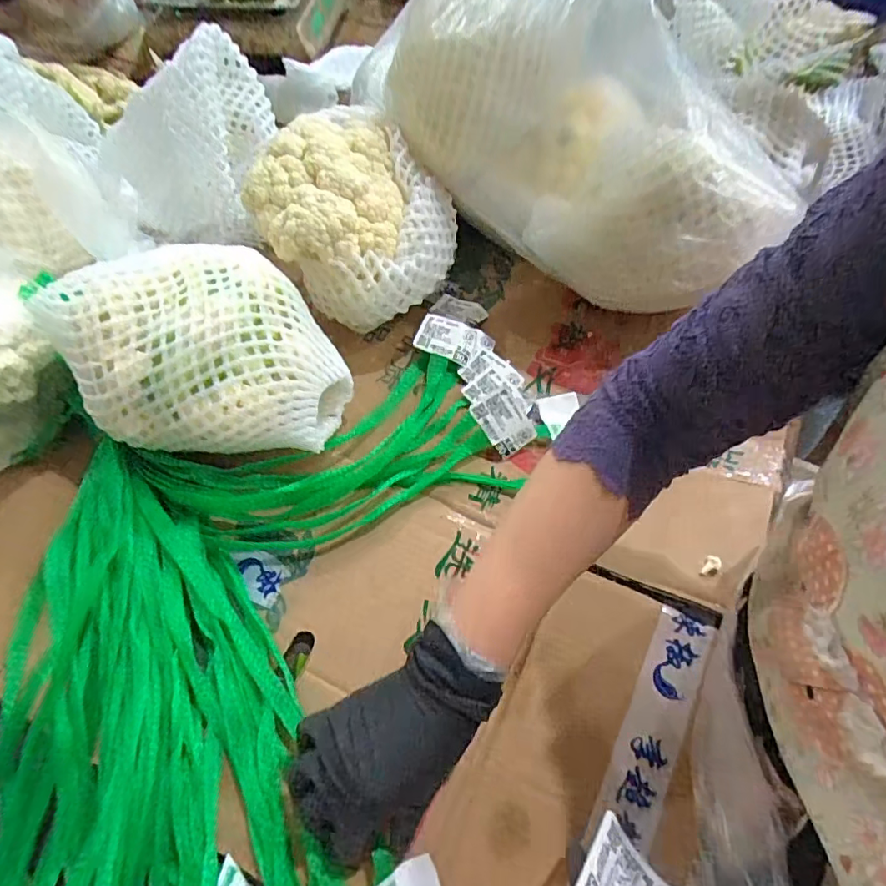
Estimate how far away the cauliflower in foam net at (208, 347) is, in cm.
46.4
